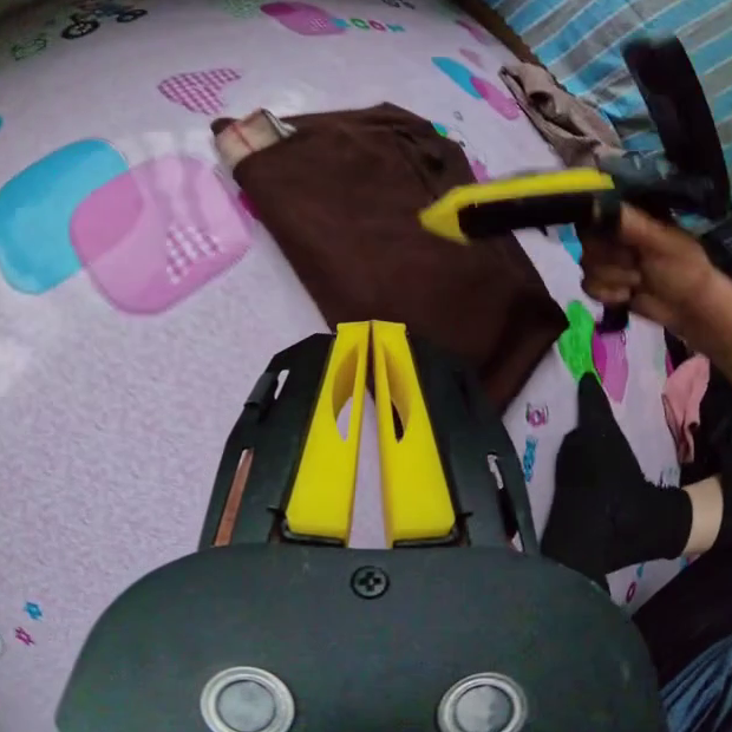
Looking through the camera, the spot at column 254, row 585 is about 1.9 inches away.
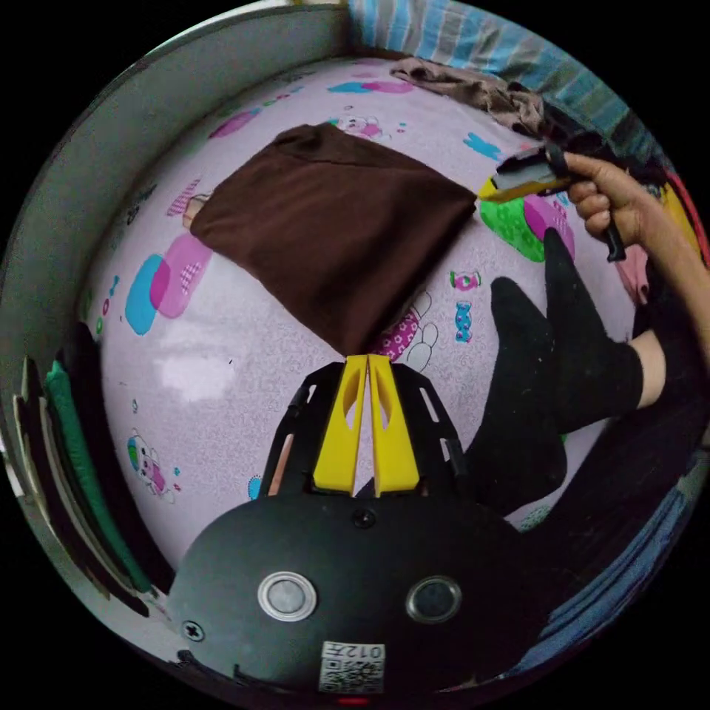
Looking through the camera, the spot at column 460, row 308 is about 10.0 inches away.
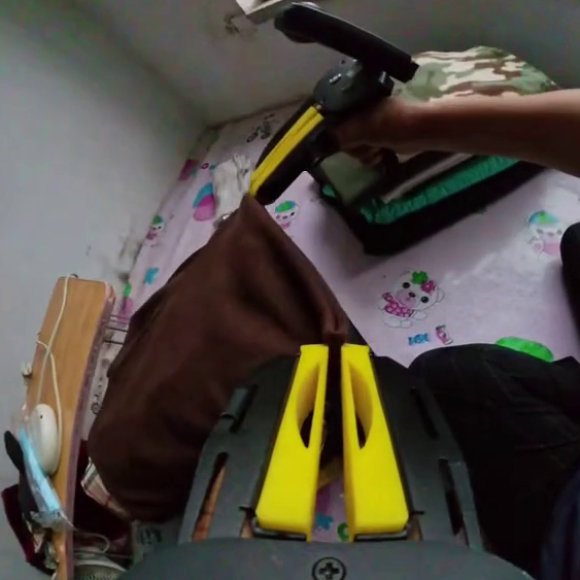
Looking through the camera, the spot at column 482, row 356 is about 17.4 inches away.
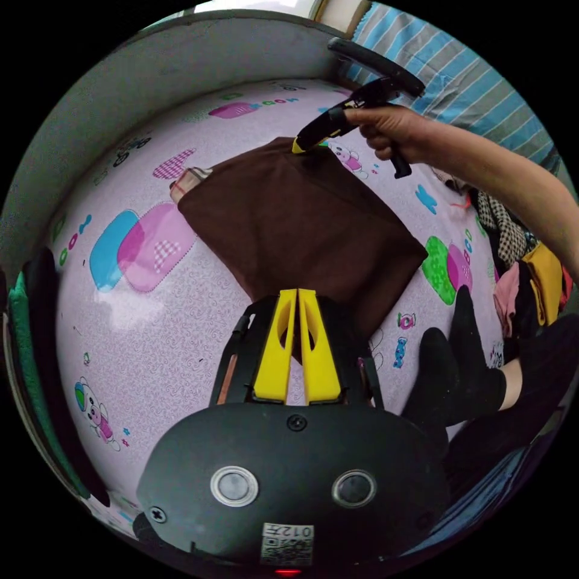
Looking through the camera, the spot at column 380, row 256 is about 9.6 inches away.
